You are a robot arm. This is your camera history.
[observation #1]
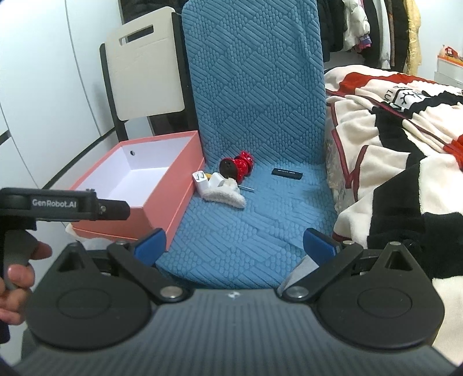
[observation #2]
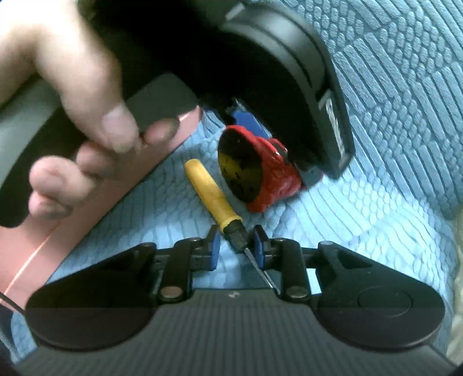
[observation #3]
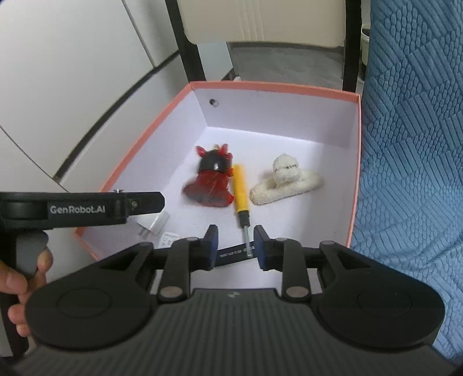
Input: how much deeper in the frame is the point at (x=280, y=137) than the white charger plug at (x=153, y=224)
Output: That's about 7.7 cm.
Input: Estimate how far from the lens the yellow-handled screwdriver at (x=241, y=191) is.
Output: It's roughly 32.4 cm from the lens.
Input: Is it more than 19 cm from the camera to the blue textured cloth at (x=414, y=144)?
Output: Yes.
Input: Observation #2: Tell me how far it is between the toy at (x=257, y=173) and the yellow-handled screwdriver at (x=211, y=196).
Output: About 4.5 cm apart.
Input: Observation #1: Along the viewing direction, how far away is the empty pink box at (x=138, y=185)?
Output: Maybe 64.0 cm.
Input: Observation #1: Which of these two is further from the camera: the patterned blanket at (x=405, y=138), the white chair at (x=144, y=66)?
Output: Looks like the white chair.
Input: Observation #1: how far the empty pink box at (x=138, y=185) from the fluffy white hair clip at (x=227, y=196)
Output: About 32.8 cm apart.
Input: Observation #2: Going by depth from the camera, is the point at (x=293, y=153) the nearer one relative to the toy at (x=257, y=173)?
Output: Yes.
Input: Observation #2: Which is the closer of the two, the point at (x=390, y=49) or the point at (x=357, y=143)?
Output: The point at (x=390, y=49), I think.
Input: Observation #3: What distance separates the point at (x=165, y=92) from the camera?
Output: Somewhere near 53.1 cm.
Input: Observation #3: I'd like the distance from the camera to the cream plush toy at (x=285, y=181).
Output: The camera is 29.3 cm from the cream plush toy at (x=285, y=181).
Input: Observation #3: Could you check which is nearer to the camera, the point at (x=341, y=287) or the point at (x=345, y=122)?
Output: Going with the point at (x=341, y=287).
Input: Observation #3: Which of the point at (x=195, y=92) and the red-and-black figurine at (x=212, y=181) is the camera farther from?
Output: The point at (x=195, y=92) is the farther one.
